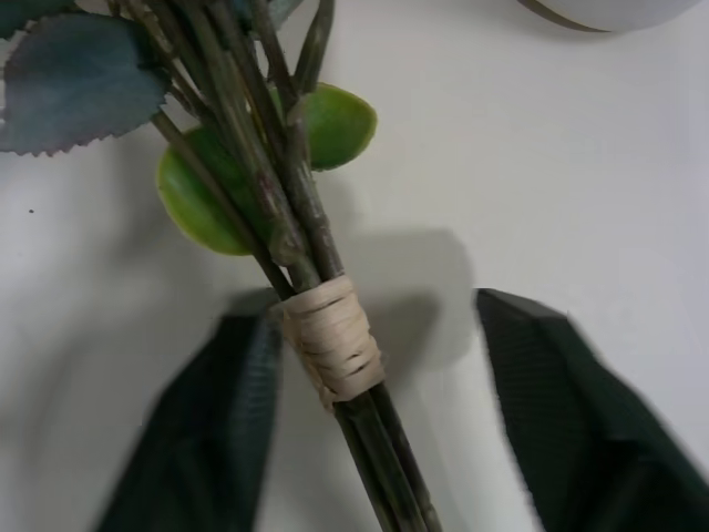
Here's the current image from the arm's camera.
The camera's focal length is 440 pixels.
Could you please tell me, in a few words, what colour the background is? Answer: White or off-white
Need to know the nearer one: pixel (408, 234) or pixel (355, 367). Answer: Pretty sure it's pixel (355, 367).
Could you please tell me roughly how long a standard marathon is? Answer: About 42 kilometres
How far from the camera would you say pixel (199, 221) is? Answer: Approximately 9.5 cm.
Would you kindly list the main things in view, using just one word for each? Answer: Stems, leaves, binding, gripper
Pixel (449, 335) vs the tan binding at pixel (332, 337), which is nearer the lens? Answer: Closer: the tan binding at pixel (332, 337)
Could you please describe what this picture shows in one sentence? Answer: A bundle of plant stems with green and bluish-green leaves, bound with a tan wrapping, lies on a pale surface between two dark gripper fingers.
